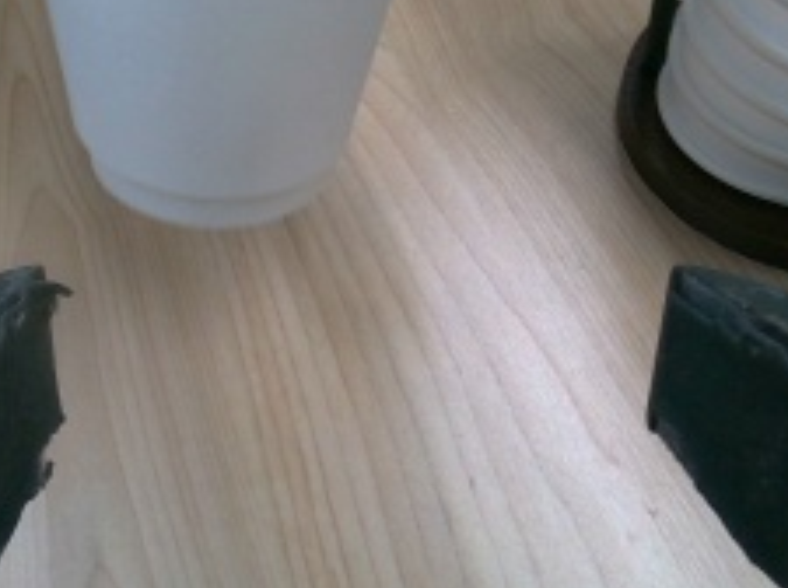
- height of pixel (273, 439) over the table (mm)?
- roughly 0 millimeters
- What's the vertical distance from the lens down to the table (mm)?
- roughly 189 millimeters
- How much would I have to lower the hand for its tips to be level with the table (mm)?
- roughly 90 millimeters
